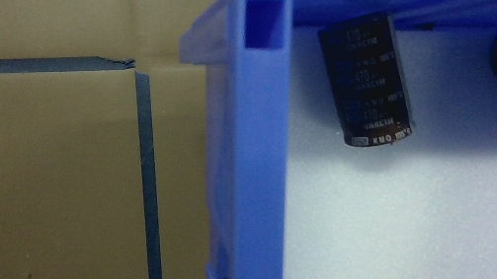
Operator: width check, the dark cylinder vs 2 inches: is it wider
Robot: No.
Operator: Estimate the distance between the camera and the dark cylinder. [inches] No need to be exact. Reply in plain English.
Robot: Its depth is about 9 inches.
